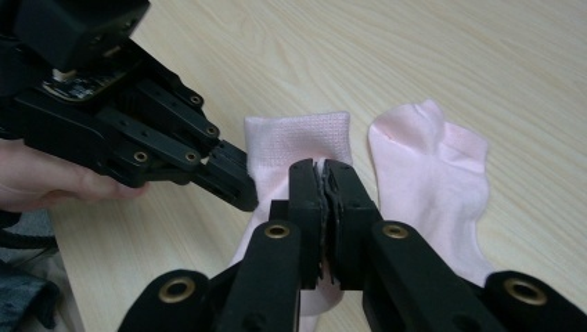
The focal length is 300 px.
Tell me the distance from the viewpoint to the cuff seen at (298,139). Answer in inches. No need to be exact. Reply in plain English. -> From the viewpoint of this photo, the cuff seen at (298,139) is 4 inches away.
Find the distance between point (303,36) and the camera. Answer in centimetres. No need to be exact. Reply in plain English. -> The distance between the lens and point (303,36) is 32 centimetres.
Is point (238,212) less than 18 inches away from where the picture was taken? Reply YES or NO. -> YES
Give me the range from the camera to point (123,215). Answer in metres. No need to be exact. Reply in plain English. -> The estimated depth of point (123,215) from the camera is 0.24 metres.
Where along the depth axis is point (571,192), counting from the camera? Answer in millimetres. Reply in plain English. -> From the lens, point (571,192) is about 219 millimetres away.
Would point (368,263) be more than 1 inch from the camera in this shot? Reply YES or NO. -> YES
